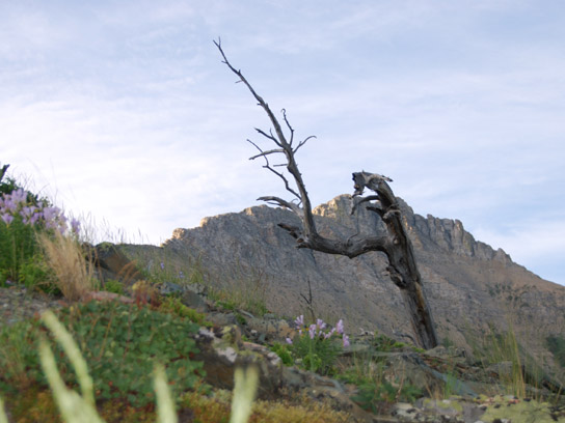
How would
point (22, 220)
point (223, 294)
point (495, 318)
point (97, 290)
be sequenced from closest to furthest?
point (97, 290) < point (22, 220) < point (223, 294) < point (495, 318)

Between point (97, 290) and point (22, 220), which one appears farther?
point (22, 220)

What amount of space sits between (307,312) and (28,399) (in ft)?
25.4

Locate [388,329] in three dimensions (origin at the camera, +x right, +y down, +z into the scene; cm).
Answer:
(1031, 1142, 5455)

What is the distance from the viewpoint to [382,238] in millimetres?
13519

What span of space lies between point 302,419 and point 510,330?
426 cm

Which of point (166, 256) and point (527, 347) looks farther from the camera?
point (166, 256)

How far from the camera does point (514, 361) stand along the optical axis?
7.76 metres

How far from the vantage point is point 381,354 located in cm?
840

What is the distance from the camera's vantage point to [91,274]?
23.9 ft

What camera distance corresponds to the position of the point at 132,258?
11.5 meters

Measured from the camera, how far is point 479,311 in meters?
72.2

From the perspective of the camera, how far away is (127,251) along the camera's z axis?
12333 millimetres

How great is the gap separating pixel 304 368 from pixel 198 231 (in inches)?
2477

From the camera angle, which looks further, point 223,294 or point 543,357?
point 223,294

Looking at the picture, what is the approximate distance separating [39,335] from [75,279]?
143 centimetres

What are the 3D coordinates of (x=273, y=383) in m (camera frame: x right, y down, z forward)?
(-0.09, 1.80, 5.95)

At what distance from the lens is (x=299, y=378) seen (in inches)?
247

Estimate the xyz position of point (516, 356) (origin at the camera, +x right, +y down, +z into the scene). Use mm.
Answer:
(3237, 2004, 7720)

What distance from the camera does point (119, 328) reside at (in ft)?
18.2

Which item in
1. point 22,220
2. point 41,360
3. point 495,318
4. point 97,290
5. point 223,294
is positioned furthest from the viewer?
point 495,318

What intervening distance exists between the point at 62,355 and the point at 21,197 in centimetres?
430

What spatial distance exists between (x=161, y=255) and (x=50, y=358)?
34.5ft
